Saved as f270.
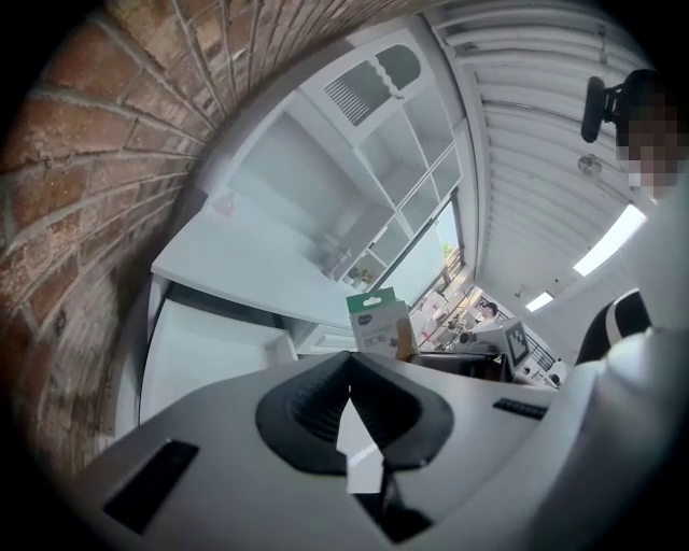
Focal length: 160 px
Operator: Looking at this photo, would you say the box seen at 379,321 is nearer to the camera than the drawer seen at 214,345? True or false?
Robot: True
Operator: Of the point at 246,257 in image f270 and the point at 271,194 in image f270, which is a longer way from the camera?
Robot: The point at 271,194 in image f270
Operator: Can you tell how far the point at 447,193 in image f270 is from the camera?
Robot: ~95.9 centimetres
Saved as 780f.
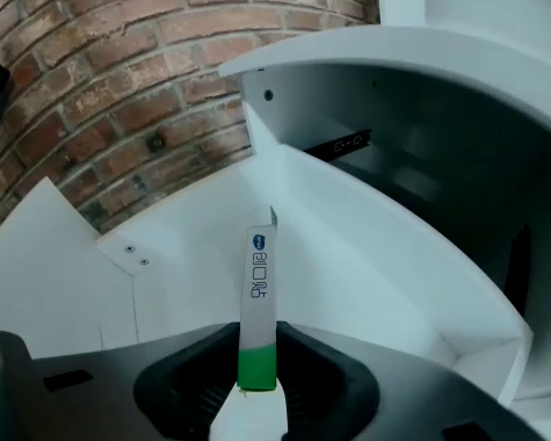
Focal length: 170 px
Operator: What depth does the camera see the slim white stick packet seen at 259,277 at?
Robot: ~10.9 centimetres
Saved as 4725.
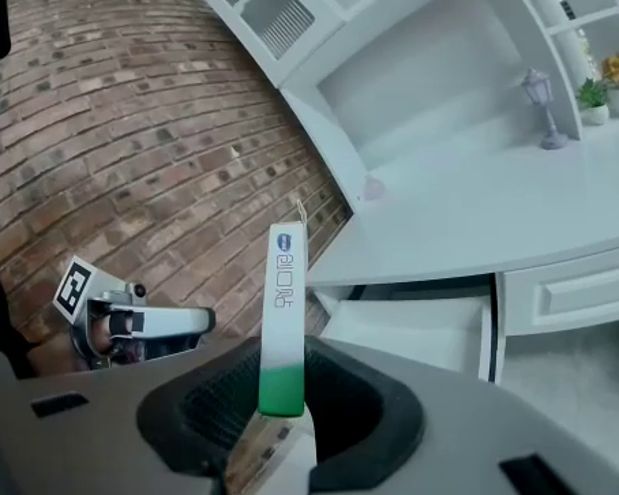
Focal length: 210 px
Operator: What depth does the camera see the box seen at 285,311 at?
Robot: ~10.8 centimetres
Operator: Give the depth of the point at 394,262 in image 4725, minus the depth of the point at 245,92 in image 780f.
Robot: 17.2 centimetres
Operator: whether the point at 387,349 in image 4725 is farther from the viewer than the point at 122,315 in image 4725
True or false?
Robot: True
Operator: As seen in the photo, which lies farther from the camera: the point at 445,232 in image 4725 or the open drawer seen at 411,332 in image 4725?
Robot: The open drawer seen at 411,332 in image 4725
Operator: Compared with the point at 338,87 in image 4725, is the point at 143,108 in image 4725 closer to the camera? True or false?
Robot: True
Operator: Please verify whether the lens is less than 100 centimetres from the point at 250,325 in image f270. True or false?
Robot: True
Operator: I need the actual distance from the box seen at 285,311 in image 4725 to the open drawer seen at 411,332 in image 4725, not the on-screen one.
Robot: ~45.5 centimetres
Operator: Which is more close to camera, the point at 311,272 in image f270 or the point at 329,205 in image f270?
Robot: The point at 311,272 in image f270
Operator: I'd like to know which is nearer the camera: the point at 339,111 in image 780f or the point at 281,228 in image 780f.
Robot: The point at 281,228 in image 780f
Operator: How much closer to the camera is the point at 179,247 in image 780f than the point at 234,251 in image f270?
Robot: 16.6 centimetres
